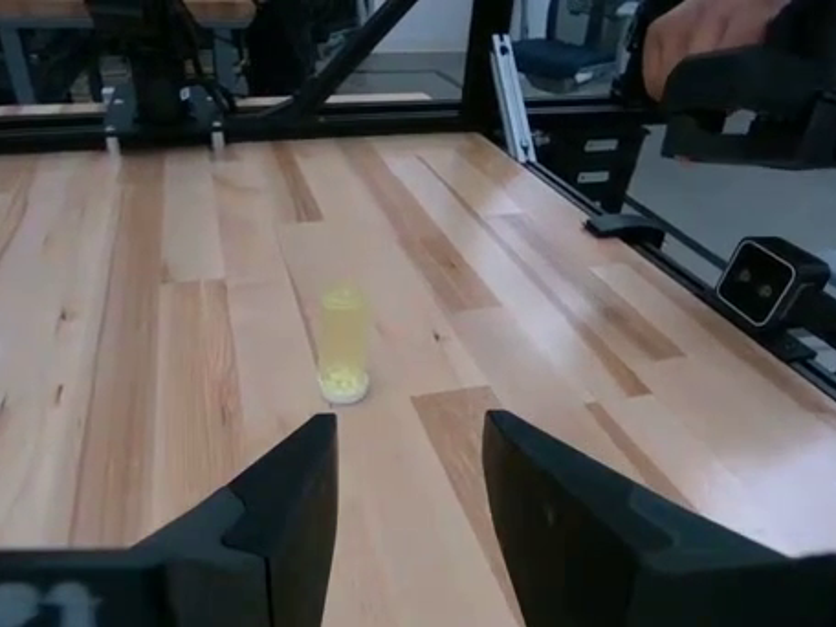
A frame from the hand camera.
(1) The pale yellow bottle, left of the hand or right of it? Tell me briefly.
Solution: To reach the pale yellow bottle, the hand has to go left.
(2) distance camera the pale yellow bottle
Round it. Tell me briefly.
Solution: The pale yellow bottle sits 0.28 meters from the camera.
